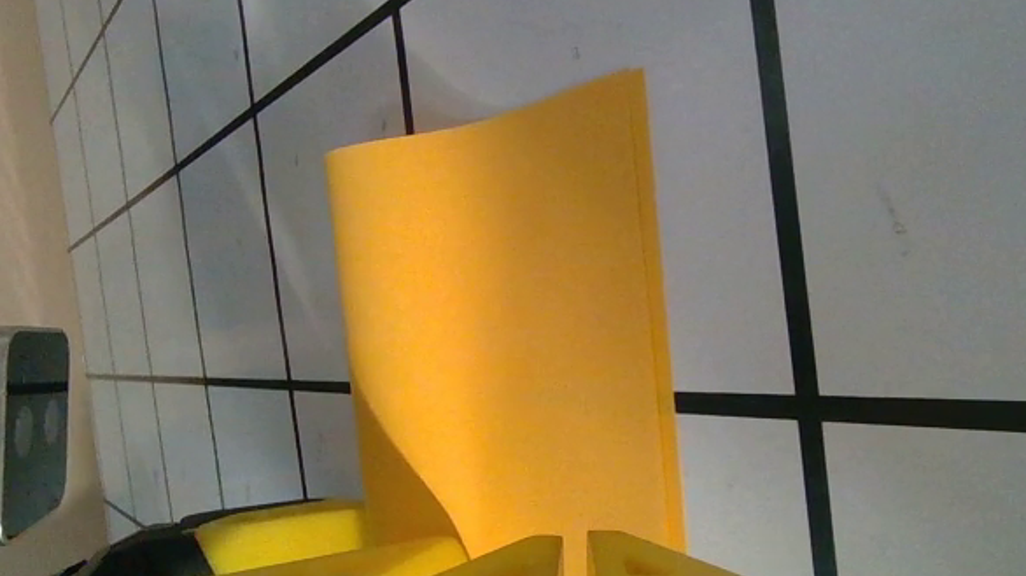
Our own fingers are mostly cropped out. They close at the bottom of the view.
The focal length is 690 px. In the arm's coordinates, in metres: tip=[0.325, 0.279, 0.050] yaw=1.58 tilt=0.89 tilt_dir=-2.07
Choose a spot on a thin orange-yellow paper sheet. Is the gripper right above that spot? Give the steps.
Thin orange-yellow paper sheet: pixel (498, 244)
Spot straight below the gripper: (733, 499)
Gap right in the picture: about -0.059 m
Gap up in the picture: about 0.046 m
Picture right, in the arm's axes = (cos(yaw), sin(yaw)) = (cos(1.58), sin(1.58)) = (-0.009, 1.000)
Picture up, in the arm's axes = (-sin(yaw), cos(yaw)) = (-1.000, -0.009)
Move = gap right * picture right + gap up * picture up = -0.059 * (-0.009, 1.000) + 0.046 * (-1.000, -0.009) = (-0.045, -0.059) m
Target = tip + move = (0.325, 0.279) + (-0.045, -0.059) = (0.280, 0.220) m
Length of the move = sqrt((-0.045)^2 + (-0.059)^2) = 0.074 m
Lined up (within 0.02 m)? 0.074 >= 0.02, so no
